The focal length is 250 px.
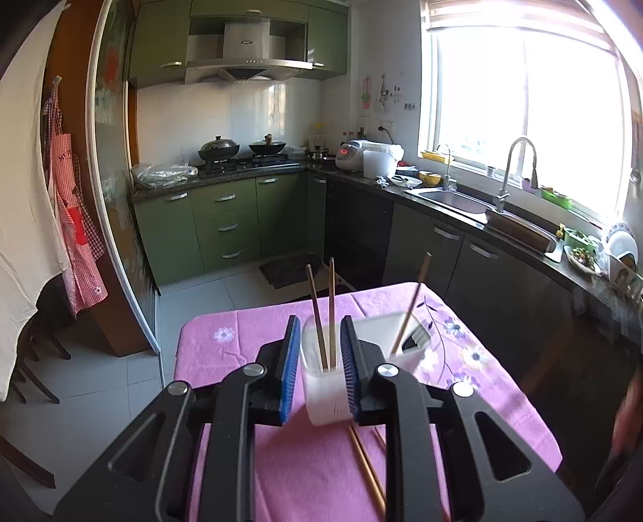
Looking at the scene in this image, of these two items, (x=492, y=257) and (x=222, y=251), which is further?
(x=222, y=251)

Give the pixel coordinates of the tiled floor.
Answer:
[121,382]

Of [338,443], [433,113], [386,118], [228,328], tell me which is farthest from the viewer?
[386,118]

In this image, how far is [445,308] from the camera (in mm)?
523

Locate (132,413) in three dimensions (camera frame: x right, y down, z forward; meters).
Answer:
(-0.938, 0.755, 0.792)

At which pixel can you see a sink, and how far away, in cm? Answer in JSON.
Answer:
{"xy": [454, 199], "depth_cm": 120.4}

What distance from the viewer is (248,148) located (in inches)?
74.12

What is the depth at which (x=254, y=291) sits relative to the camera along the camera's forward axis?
1.733 meters

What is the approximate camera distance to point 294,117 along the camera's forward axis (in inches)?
80.59

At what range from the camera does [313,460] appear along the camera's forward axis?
0.828 feet

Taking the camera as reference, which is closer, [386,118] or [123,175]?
[123,175]

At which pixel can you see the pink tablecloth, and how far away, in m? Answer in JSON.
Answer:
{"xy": [249, 321], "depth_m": 0.485}

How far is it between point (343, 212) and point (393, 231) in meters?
0.423

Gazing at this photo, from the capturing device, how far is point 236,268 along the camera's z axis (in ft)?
6.230

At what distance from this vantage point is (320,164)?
1.766m

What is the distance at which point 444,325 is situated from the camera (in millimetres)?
474

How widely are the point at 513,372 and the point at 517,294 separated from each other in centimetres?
34.7

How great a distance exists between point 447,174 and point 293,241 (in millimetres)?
1289

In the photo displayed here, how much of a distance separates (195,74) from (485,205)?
6.814 ft

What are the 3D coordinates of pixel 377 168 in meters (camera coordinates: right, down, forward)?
(0.340, -0.553, 1.340)

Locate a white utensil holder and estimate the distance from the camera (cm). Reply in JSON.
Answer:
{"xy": [326, 382], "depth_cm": 22.5}
